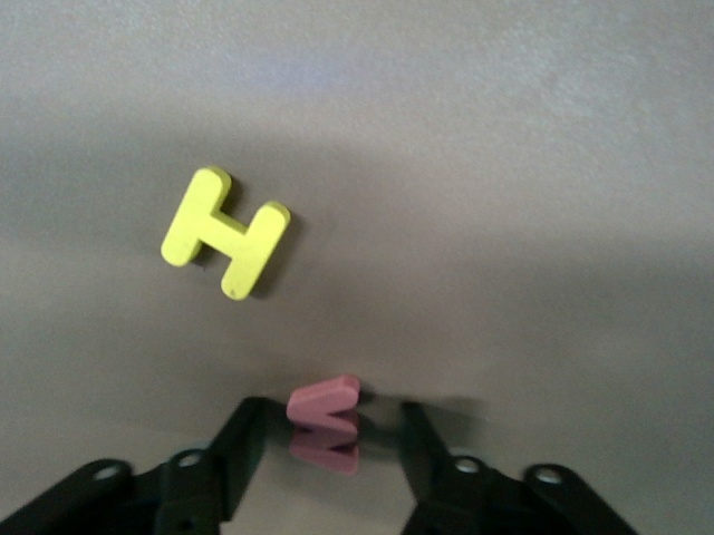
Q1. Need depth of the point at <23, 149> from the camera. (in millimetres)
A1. Looks like 126 millimetres.

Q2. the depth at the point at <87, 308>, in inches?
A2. Maybe 5.5 inches.

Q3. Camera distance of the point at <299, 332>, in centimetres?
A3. Depth: 14.0 centimetres.

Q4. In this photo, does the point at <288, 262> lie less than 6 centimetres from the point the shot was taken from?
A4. no

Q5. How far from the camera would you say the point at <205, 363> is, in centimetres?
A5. Depth: 14.5 centimetres.

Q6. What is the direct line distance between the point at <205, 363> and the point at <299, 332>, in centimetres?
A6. Around 3.5 centimetres.

